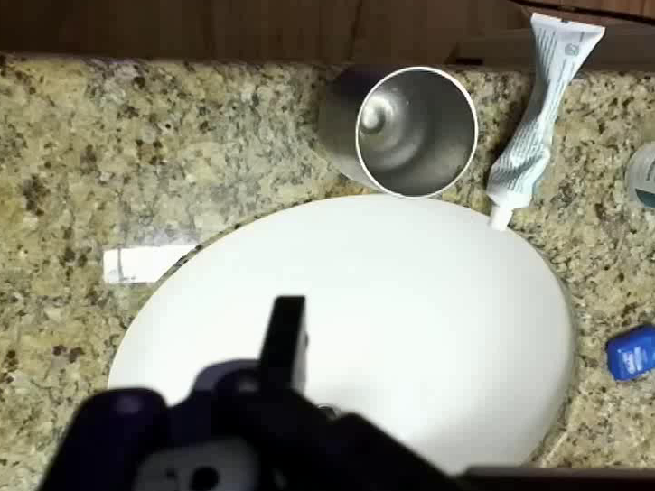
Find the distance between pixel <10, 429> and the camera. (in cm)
Looks like 50.2cm.

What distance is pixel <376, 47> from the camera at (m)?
I'd say 1.420m.

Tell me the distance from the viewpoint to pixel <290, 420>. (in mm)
It's about 104mm away.

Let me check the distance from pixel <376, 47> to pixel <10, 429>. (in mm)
My estimate is 1127mm.

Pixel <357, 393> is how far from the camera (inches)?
Pixel <357, 393> sits about 23.5in away.

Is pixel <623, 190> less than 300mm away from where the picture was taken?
no

